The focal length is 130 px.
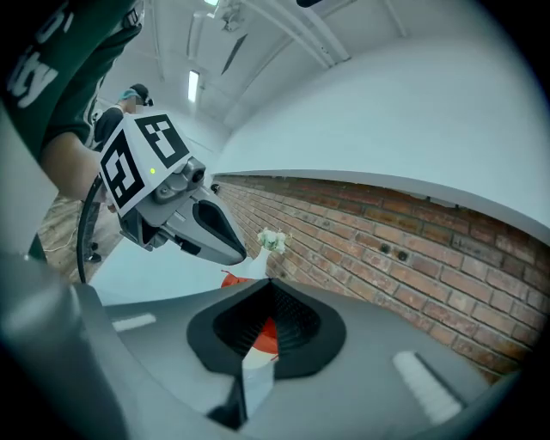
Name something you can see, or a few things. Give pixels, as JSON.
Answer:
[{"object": "container", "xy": [265, 337]}]

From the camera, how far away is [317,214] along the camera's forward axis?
0.688m

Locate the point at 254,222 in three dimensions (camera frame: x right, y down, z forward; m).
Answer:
(-0.161, 0.044, 1.139)

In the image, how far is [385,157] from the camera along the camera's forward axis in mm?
365

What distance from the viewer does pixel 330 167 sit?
55.1cm

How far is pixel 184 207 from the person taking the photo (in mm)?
127

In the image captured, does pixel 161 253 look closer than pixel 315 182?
Yes

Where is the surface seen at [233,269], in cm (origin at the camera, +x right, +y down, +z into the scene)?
(-22.9, 30.1, 70.4)

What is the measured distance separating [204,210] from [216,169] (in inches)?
134.14

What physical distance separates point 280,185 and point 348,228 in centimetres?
64.2

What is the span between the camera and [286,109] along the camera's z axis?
116.0cm

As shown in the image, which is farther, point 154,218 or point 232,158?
point 232,158

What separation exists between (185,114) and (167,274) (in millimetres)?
4644

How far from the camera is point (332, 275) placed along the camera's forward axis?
0.521m

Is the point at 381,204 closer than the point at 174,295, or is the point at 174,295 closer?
the point at 174,295

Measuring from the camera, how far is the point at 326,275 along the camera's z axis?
1.769 feet

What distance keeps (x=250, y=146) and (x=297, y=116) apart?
81.4 centimetres

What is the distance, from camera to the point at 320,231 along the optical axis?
2.104 feet
